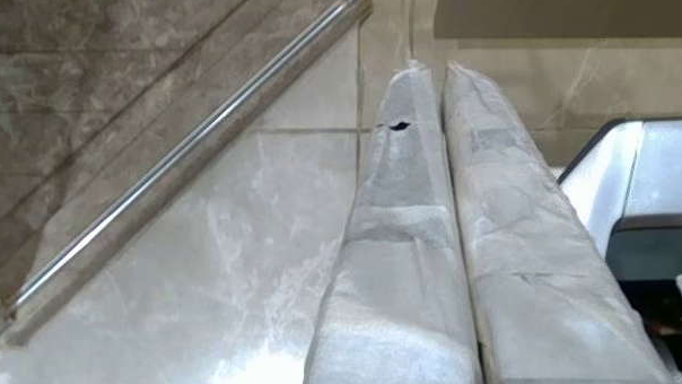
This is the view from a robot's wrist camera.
Q1. Is it the case that the spot at pixel (304,58) is closer to the camera than the spot at pixel (582,180)? Answer yes or no.
A1. no

Q2. Tell me the distance from the viewpoint to the spot at pixel (7,12). I need it in m.
A2. 0.946

Q3. How far off is the spot at pixel (60,160) from whoever took this picture? I need it in m.
A3. 0.909

Q4. Distance between the spot at pixel (68,166) and the spot at pixel (7,12) please
I need it in m.
A4. 0.227

Q5. Estimate the distance from the camera to the spot at pixel (68,166). I need it in m.
A5. 0.907

Q6. how far away is the spot at pixel (317,18) from the camera in this shot
I need it in m.
A6. 0.913

Q7. Now find how far the spot at pixel (163,206) is from the spot at pixel (582,180). I need it in m.
A7. 0.503

